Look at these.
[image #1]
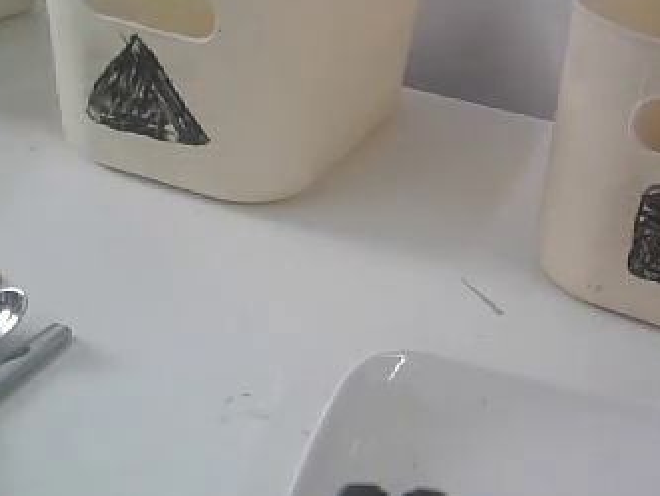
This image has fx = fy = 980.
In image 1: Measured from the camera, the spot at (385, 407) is 41.6 centimeters away.
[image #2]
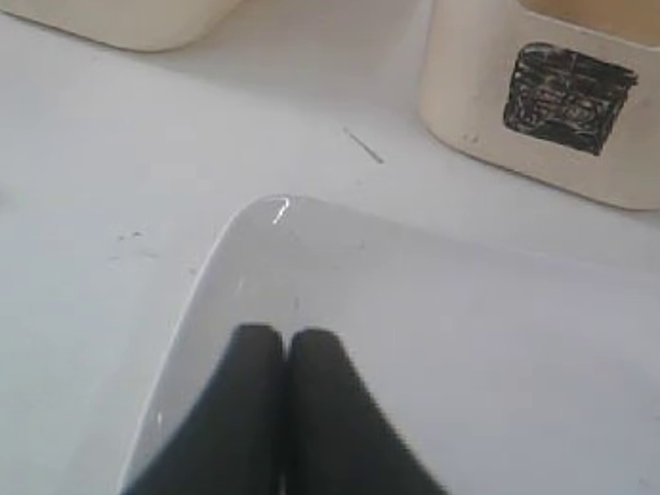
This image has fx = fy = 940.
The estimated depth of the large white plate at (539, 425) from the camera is 37.0 centimeters.
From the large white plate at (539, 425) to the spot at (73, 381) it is 17.4 centimeters.
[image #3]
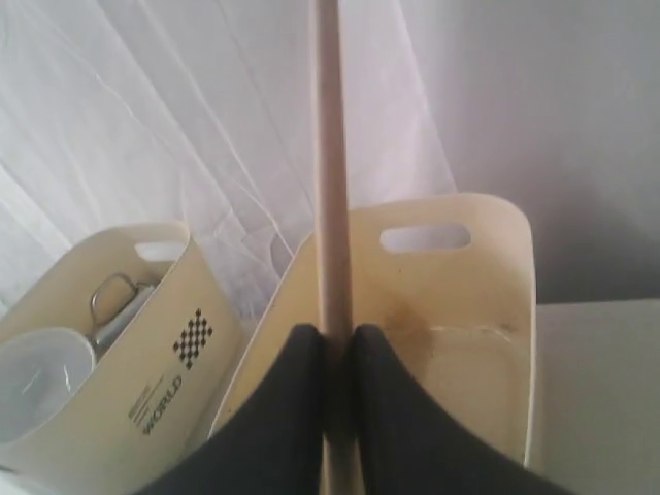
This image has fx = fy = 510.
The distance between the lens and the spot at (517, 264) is 38.5 centimeters.
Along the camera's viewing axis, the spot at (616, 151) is 42.0 centimeters out.
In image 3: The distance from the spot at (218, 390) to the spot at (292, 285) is 19.7 centimeters.
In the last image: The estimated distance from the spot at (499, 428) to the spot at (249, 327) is 28.6 centimeters.
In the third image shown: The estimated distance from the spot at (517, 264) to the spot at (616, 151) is 13.3 centimeters.
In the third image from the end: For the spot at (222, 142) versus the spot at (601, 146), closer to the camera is the spot at (601, 146).
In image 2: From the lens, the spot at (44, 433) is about 32.9 centimeters away.
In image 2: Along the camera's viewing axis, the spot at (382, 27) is 63.0 centimeters out.
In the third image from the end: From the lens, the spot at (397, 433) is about 40.4 centimeters away.
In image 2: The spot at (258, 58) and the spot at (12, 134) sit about 16.6 centimeters from each other.
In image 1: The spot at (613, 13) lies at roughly 56.1 centimeters from the camera.
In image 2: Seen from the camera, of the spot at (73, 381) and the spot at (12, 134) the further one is the spot at (12, 134).
